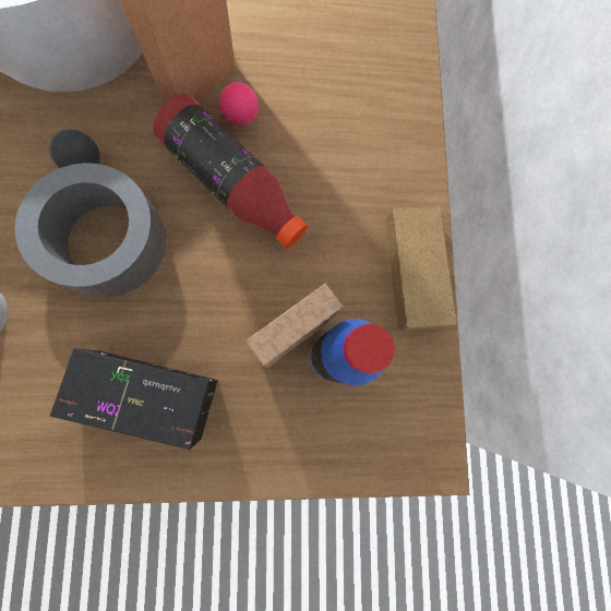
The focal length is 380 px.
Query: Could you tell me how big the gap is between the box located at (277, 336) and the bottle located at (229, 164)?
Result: 62 mm
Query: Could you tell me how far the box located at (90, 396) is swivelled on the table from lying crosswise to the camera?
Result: 14 deg
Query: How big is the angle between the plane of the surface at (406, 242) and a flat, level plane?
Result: 0 deg
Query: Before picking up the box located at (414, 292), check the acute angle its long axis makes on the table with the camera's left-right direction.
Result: 86 deg
